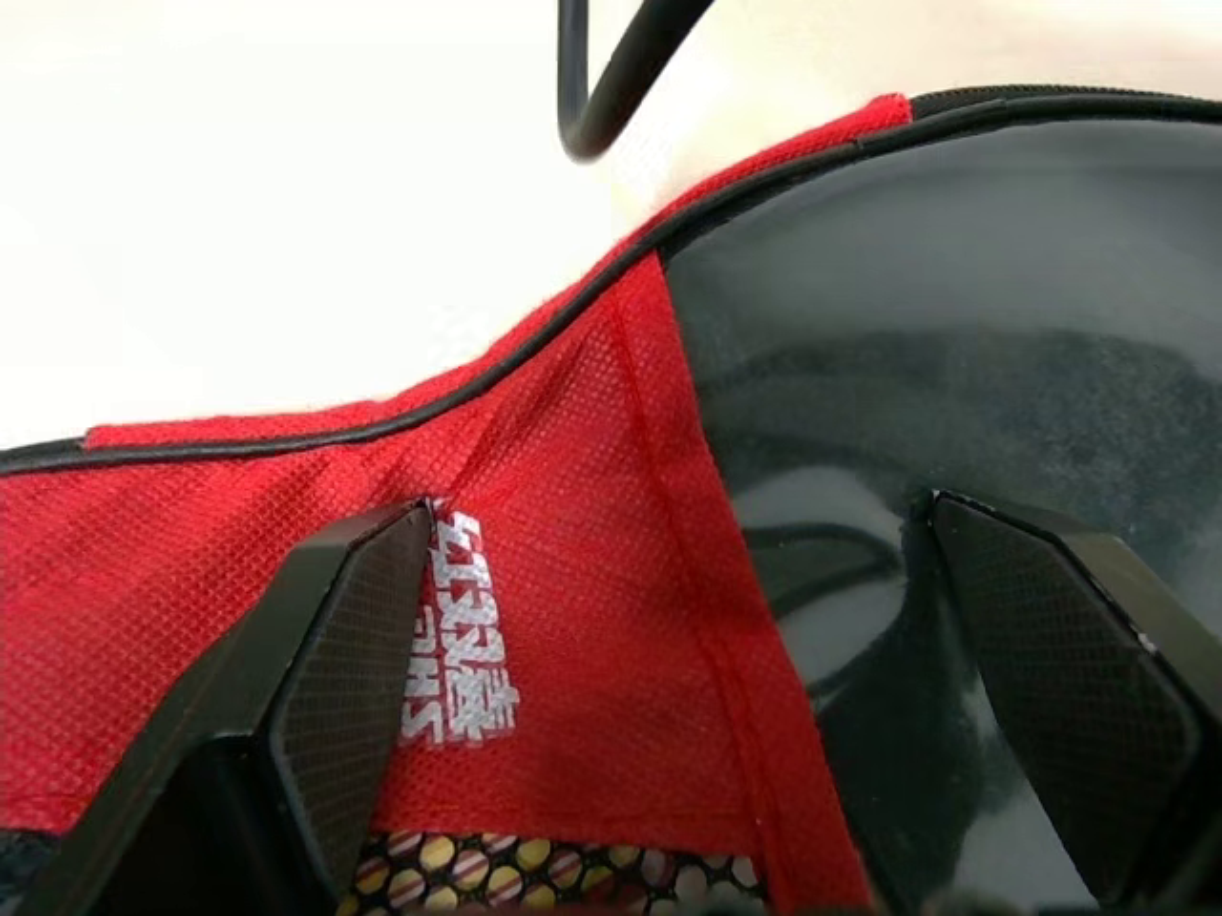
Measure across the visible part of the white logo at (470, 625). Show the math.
Real span: about 2.7 cm
Opposite edges: (456, 744), (482, 530)
Span in pixels = sqrt((482 - 456)^2 + (744 - 530)^2) = 216 px
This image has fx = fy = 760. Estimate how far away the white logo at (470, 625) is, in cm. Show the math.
Depth = focal length * real span / span in pixels = 760 * 2.7 / 216 = 9.5 cm
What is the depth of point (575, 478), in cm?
10.2
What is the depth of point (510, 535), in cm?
10.0
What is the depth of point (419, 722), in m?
0.09
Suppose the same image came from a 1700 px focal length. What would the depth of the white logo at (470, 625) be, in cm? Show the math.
Depth = focal length * real span / span in pixels = 1700 * 2.7 / 216 = 21.2 cm
